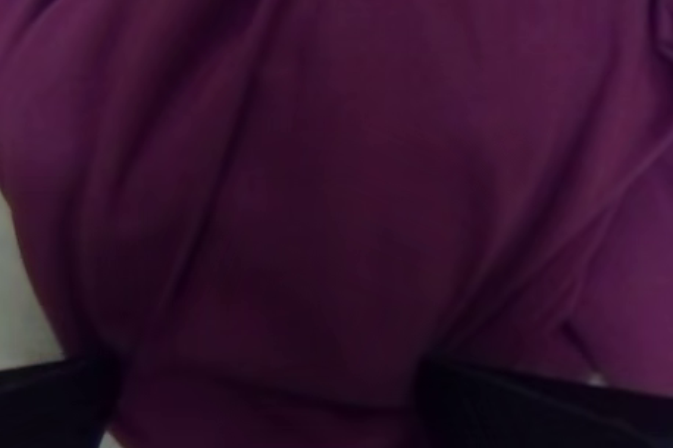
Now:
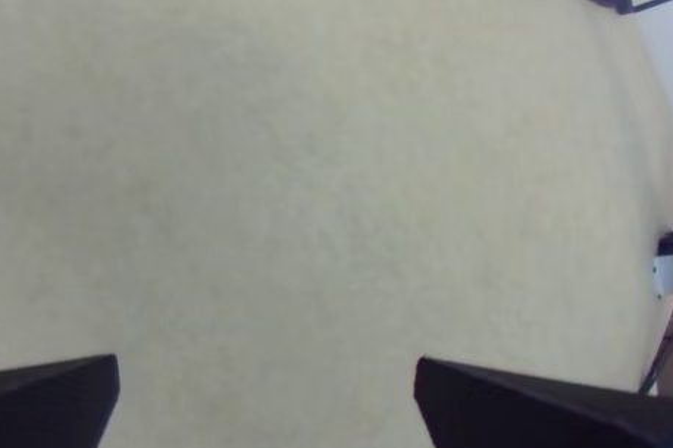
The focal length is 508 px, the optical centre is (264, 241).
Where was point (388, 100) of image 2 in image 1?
hidden
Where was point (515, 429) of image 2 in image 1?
on the gripper
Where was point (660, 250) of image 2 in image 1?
out of view
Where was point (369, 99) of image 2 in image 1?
hidden
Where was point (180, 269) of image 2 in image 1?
out of view
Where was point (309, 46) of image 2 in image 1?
hidden
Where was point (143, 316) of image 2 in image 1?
out of view
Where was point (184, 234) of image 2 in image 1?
out of view
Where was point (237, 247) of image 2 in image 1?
out of view
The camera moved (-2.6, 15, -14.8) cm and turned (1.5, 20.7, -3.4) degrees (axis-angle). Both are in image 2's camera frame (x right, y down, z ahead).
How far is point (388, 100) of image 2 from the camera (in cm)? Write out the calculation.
In image 1: hidden, so can't triangulate
Depth: about 29.5 cm
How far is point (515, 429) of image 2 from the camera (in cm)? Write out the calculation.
In image 1: it moves with the camera, so can't triangulate
Depth: about 6.9 cm
